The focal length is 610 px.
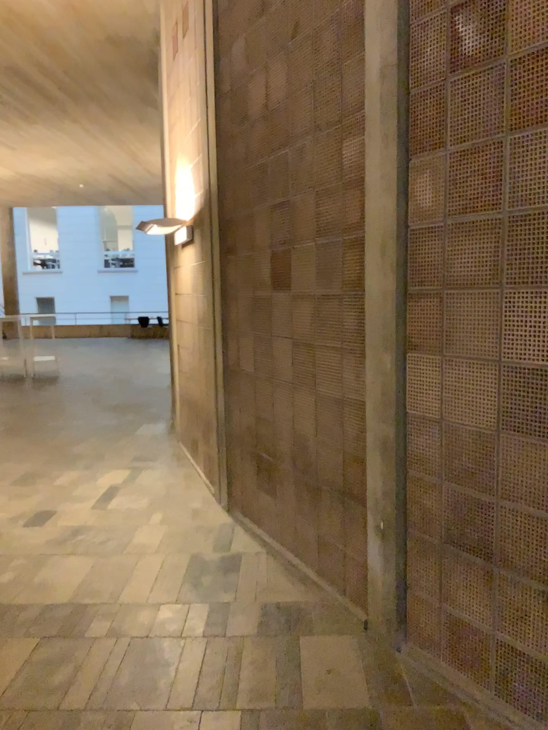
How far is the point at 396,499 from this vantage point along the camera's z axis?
8.54 ft

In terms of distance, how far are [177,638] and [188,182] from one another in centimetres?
325

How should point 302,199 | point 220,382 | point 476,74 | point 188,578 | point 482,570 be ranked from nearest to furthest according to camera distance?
point 476,74 < point 482,570 < point 302,199 < point 188,578 < point 220,382

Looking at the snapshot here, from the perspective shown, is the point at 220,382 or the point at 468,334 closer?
the point at 468,334

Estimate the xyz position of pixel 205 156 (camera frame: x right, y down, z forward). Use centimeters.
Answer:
(-49, -146, 433)

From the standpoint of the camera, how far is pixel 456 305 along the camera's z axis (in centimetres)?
226

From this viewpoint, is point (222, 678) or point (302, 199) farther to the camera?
point (302, 199)

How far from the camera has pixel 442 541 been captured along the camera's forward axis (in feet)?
7.93

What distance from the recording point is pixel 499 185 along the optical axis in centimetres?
207

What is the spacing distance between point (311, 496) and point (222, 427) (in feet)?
4.14

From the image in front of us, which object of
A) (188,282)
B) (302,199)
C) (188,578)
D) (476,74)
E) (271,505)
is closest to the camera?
(476,74)

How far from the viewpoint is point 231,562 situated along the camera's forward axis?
3.55 meters

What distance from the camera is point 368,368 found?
264 centimetres

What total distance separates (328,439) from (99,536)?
1797mm

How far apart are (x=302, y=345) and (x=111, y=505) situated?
85.2 inches

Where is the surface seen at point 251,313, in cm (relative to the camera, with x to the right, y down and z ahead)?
(-15, -31, 380)

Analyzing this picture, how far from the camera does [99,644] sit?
274 cm

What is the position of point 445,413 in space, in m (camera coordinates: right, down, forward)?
(0.65, 0.19, 2.35)

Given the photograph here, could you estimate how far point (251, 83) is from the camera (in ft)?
11.7

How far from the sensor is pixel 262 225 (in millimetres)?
3564

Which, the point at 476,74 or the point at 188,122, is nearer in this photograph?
the point at 476,74

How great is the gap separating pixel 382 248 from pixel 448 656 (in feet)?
5.43

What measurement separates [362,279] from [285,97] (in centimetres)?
121
